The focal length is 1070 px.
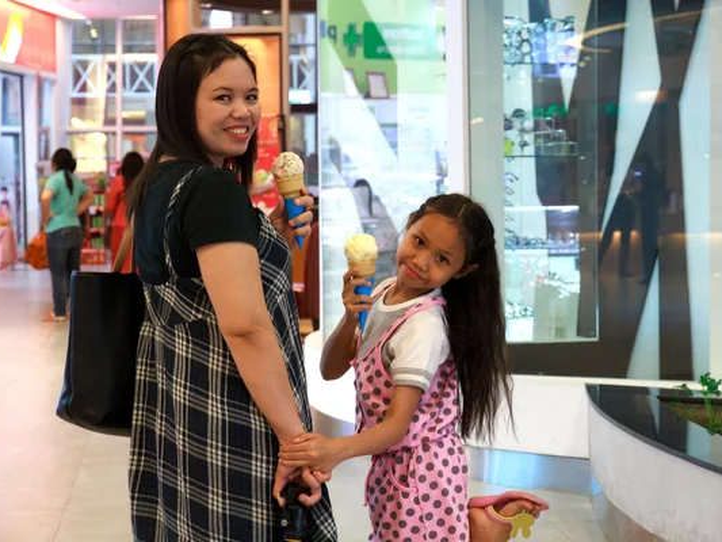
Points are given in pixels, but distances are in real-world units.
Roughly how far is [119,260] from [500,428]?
3.01 m

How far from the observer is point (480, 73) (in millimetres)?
4996

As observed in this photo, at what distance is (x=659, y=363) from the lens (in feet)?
16.9

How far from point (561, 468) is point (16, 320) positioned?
8.02 m

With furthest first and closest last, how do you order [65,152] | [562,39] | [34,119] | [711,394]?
[34,119], [65,152], [562,39], [711,394]

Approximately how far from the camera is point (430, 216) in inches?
84.9

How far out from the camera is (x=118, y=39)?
22.5m

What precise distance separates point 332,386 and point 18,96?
54.7 ft

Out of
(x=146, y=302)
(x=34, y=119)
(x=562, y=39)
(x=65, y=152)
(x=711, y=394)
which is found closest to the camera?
(x=146, y=302)

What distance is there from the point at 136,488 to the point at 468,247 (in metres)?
0.80

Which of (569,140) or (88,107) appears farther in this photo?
(88,107)

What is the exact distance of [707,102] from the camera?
4925 mm

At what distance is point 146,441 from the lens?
2.00m

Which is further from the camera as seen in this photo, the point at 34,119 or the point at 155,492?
the point at 34,119

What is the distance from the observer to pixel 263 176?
10.7 meters

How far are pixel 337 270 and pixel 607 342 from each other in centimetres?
161

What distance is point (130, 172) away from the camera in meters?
9.71

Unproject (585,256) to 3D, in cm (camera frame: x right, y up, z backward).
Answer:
(108, 7, -515)

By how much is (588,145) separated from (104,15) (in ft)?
58.9

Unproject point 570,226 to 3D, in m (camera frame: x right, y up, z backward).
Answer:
(1.01, 0.21, -5.13)

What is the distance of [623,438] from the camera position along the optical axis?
3626mm

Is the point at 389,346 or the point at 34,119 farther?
the point at 34,119

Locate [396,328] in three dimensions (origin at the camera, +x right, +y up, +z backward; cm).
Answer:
(7, -12, -215)
